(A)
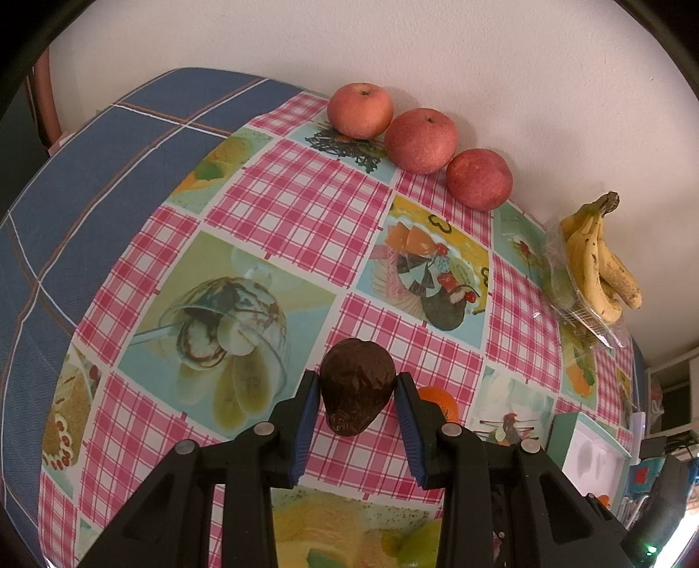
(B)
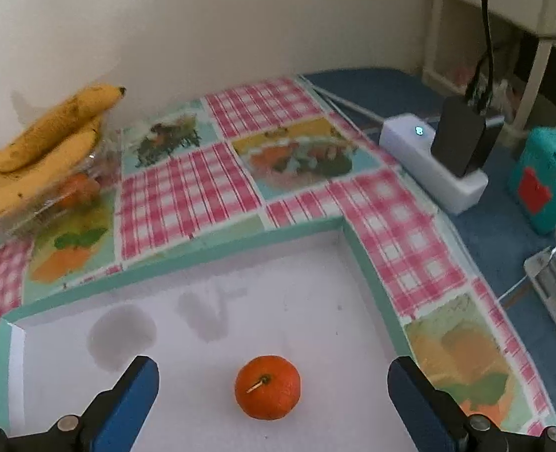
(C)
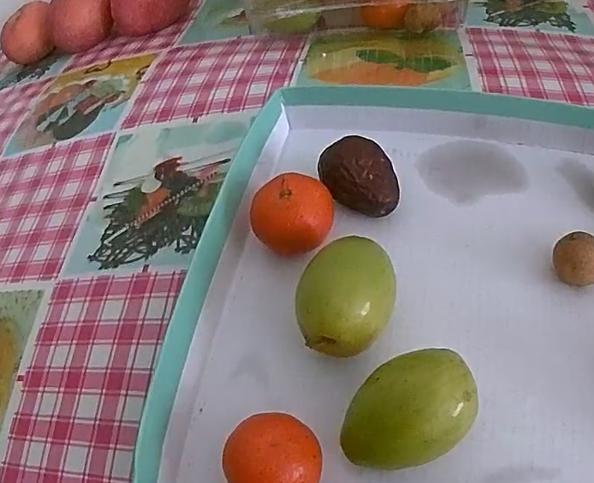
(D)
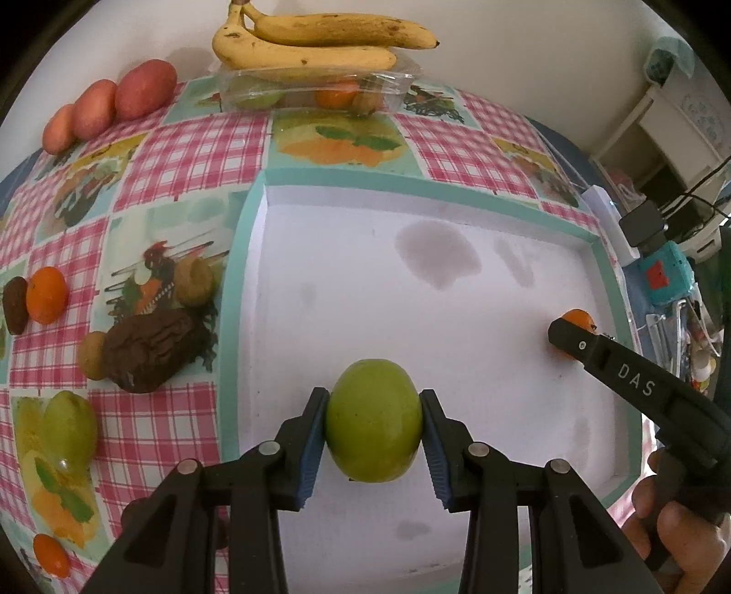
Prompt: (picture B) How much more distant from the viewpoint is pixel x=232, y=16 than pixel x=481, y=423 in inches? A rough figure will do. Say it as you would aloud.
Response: eleven inches

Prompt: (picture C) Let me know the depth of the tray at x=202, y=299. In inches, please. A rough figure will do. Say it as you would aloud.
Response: nine inches

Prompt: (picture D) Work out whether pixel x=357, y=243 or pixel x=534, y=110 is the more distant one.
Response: pixel x=534, y=110

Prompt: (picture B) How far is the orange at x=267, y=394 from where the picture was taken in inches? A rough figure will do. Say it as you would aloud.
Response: five inches

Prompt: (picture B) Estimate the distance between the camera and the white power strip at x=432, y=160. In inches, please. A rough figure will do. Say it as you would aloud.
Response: ten inches

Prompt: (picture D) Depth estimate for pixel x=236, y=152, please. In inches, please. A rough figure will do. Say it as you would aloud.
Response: six inches

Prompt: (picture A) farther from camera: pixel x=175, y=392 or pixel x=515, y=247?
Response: pixel x=515, y=247

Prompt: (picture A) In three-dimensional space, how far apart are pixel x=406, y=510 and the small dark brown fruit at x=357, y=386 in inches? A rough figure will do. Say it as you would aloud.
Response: five inches

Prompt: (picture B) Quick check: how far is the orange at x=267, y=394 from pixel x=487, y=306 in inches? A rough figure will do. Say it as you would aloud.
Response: seven inches

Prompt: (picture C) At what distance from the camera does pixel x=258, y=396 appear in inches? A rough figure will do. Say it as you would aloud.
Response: eight inches

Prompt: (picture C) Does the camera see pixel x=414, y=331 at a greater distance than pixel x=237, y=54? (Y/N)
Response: N

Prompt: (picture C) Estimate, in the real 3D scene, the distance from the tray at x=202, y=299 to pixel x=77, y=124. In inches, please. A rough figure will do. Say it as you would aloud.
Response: nine inches

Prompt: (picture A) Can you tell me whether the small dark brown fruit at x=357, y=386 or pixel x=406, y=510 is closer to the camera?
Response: the small dark brown fruit at x=357, y=386

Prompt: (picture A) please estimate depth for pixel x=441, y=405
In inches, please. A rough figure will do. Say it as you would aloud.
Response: six inches

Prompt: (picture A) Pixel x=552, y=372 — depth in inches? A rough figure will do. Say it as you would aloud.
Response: nine inches

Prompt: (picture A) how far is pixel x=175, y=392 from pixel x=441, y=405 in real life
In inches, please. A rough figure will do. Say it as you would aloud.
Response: six inches

